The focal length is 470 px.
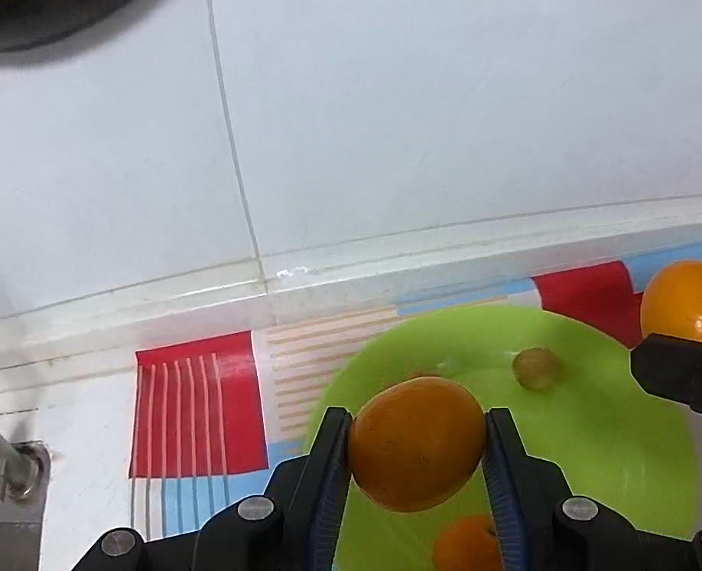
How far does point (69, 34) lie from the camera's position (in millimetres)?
185

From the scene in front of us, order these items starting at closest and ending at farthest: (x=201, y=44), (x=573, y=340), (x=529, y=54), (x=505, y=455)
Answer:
(x=505, y=455) → (x=201, y=44) → (x=529, y=54) → (x=573, y=340)

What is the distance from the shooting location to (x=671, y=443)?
0.686 feet

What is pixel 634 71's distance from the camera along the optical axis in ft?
0.815

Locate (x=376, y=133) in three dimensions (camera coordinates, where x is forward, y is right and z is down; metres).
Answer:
(0.261, 0.013, -0.087)

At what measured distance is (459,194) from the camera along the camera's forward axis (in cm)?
29.6

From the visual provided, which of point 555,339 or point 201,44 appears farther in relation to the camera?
point 555,339

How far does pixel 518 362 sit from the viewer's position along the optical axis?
0.264m

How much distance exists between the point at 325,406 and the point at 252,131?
0.518ft

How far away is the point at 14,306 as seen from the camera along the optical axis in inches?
11.21

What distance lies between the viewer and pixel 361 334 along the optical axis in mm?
306

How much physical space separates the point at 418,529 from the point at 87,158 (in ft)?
0.883

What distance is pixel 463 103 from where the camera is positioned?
255 mm

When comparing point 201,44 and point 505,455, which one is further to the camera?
point 201,44

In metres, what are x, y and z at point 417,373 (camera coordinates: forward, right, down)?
(0.279, 0.040, 0.053)

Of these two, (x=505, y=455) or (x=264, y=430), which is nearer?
(x=505, y=455)

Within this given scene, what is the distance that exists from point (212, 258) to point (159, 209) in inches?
1.92

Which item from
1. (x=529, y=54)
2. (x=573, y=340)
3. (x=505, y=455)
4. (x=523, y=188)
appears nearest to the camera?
(x=505, y=455)

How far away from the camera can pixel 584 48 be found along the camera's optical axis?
23.7 centimetres

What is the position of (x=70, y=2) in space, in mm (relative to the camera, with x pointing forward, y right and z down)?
(161, -136, -130)

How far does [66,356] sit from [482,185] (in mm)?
322

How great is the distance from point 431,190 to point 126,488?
26.1 cm

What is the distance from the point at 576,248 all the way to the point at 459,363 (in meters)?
0.133
